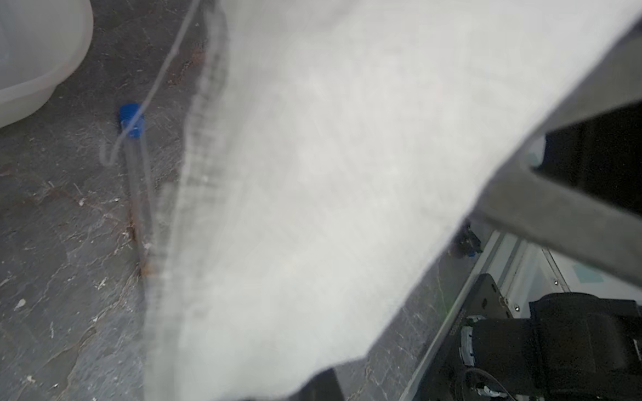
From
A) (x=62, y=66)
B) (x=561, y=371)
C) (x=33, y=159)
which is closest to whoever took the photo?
(x=62, y=66)

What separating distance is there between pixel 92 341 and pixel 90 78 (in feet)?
0.513

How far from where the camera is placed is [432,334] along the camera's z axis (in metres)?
0.416

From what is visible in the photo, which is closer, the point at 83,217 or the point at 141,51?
the point at 83,217

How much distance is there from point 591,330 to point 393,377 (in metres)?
0.162

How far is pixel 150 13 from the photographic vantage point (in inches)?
10.55

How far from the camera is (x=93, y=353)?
20.1 cm

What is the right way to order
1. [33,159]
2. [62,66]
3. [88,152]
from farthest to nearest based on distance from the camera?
[88,152], [33,159], [62,66]

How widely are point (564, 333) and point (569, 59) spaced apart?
37.4 cm

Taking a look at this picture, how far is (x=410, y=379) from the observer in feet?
1.236

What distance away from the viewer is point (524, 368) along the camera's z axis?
0.387 m

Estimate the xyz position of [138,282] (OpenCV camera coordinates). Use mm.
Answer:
(-114, 48, 225)

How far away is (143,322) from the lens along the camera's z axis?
0.223 meters

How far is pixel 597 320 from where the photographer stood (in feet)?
1.164

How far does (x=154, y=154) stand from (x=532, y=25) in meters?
0.247

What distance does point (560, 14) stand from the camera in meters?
0.049

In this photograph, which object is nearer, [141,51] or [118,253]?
[118,253]

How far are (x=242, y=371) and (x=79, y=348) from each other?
0.585 feet

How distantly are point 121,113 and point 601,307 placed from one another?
40.9 centimetres

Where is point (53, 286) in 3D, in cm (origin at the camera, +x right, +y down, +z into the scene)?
(-14.9, 4.5, 19.2)

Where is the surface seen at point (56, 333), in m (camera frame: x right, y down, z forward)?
(-0.143, 0.067, 0.190)

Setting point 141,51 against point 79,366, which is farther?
point 141,51

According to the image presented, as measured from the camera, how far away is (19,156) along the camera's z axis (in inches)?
7.45
